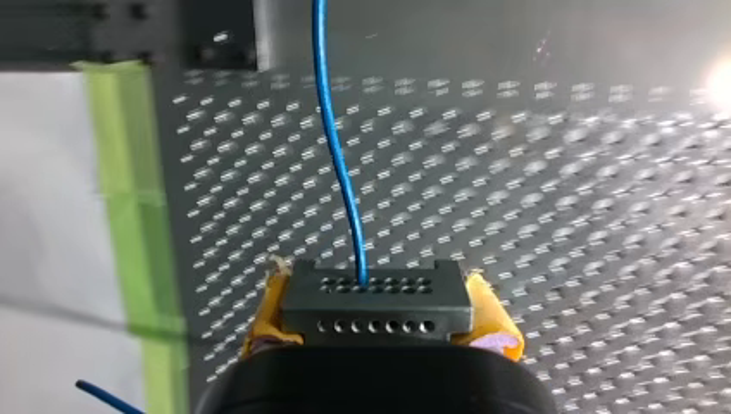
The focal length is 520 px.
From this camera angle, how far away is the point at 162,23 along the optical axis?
33.2 centimetres

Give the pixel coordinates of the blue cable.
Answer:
(335, 156)

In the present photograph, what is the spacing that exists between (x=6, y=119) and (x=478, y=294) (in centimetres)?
40.5

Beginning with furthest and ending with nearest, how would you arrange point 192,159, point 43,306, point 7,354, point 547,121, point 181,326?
point 7,354 > point 43,306 > point 181,326 > point 192,159 > point 547,121

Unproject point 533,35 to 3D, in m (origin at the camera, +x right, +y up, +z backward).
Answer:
(0.091, 0.102, -0.286)

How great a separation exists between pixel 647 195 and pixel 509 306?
0.10m

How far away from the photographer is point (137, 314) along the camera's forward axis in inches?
16.38

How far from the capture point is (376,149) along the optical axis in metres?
0.33

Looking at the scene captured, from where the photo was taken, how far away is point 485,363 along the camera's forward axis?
0.08 m

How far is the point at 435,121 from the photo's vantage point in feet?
1.03

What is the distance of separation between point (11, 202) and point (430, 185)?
13.06 inches

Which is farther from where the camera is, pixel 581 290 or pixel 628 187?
pixel 581 290

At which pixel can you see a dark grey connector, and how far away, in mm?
(376, 309), 109 mm

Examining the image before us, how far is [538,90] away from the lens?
0.965 ft

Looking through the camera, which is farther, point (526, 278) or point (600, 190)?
point (526, 278)

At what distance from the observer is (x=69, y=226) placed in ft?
1.33

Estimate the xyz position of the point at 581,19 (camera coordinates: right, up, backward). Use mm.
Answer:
(114, 108, -278)

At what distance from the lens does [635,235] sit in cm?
30.7

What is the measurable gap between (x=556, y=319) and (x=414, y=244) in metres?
0.10
